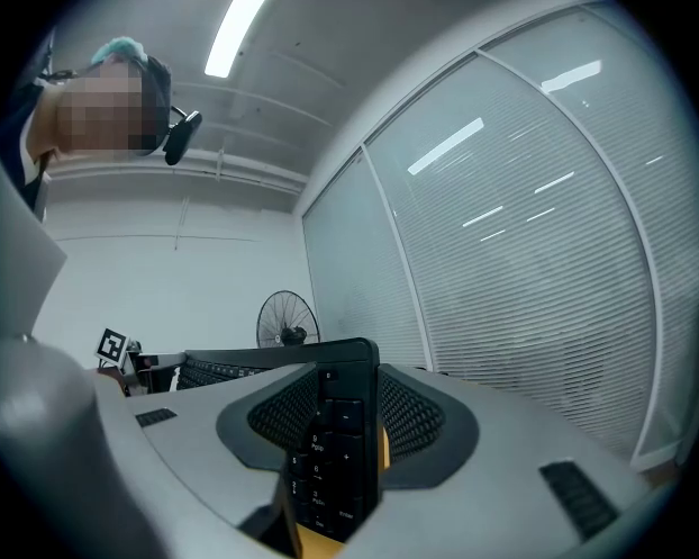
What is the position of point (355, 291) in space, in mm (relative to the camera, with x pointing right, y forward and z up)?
(45, 1224, -90)

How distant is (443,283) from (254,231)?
180.0 cm

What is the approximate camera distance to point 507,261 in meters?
0.534

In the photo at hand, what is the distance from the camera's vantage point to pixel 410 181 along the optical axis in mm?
852

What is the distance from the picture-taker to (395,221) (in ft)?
3.116

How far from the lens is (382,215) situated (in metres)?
1.020

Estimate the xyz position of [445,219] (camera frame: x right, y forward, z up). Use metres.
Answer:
(0.463, 0.728, 0.287)

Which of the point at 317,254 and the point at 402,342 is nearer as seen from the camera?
the point at 402,342

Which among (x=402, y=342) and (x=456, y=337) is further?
(x=402, y=342)

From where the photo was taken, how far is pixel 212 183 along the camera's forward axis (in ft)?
4.919

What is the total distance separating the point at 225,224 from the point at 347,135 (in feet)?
4.774

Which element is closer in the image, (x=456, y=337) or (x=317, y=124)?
(x=456, y=337)

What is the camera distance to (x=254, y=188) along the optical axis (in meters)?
1.818

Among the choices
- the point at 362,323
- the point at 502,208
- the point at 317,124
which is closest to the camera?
the point at 502,208

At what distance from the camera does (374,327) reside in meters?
1.088

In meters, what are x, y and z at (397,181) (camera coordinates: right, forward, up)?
(0.287, 0.920, 0.591)

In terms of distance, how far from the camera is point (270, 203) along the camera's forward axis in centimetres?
188.8

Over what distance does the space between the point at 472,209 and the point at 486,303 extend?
41.5 centimetres

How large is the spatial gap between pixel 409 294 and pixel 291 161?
2229mm

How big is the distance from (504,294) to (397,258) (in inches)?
22.38

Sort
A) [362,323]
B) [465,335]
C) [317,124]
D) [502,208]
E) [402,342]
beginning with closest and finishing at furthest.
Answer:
1. [502,208]
2. [465,335]
3. [402,342]
4. [362,323]
5. [317,124]

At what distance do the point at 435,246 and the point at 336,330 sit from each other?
102.0cm

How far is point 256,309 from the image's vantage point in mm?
1399
